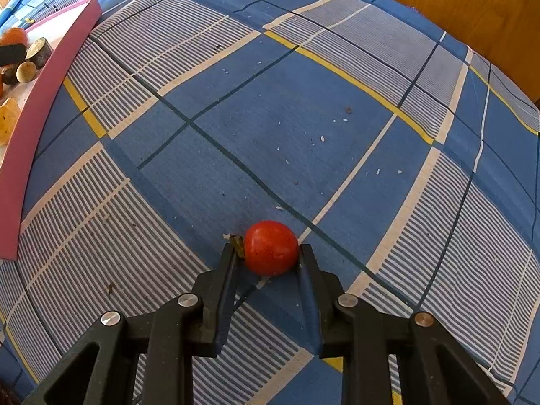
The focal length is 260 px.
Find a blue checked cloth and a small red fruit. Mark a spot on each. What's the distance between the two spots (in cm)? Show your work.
Blue checked cloth: at (314, 91), depth ≈ 17.2 cm
Small red fruit: at (271, 247), depth ≈ 10.9 cm
Gap in the image plane ≈ 9.7 cm
Depth gap = 17.2 − 10.9 = 6.3 cm
Distance = √(gap in the image plane² + depth gap²) = √(9.7² + 6.3²) = 11.6 cm
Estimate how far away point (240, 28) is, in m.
0.200
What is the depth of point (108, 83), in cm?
16.9
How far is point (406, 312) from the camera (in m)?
0.112
